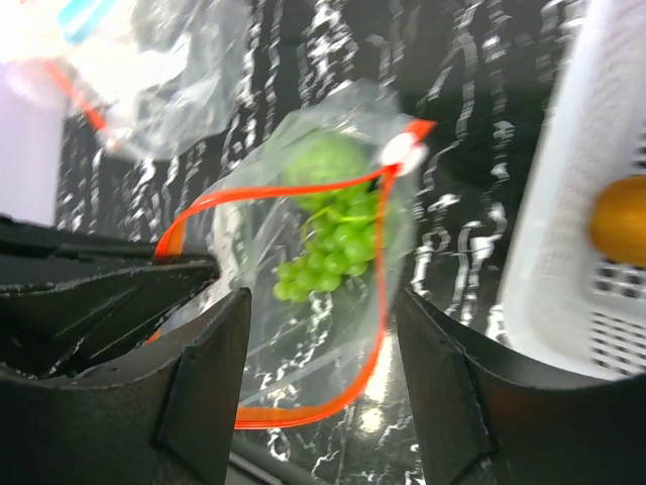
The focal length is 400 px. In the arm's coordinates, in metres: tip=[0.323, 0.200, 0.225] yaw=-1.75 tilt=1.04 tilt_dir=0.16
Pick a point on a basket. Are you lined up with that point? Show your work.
Basket: at (572, 303)
Going straight down, the gripper lands at: (451, 286)
Offset right in the picture ≈ 0.085 m
Offset up in the picture ≈ -0.011 m
Picture right, in the arm's axes = (cos(yaw), sin(yaw)) = (cos(-1.75), sin(-1.75)) = (-0.178, -0.984)
Picture up, in the arm's axes = (-sin(yaw), cos(yaw)) = (0.984, -0.178)
Move = offset right × picture right + offset up × picture up = 0.085 × (-0.178, -0.984) + (-0.011) × (0.984, -0.178) = (-0.026, -0.082) m
New position = tip + move = (0.323, 0.200) + (-0.026, -0.082) = (0.297, 0.118) m
Distance to move = √((-0.026)² + (-0.082)²) = 0.086 m
Lined up (within 0.02 m)? 0.086 ≥ 0.02, so no
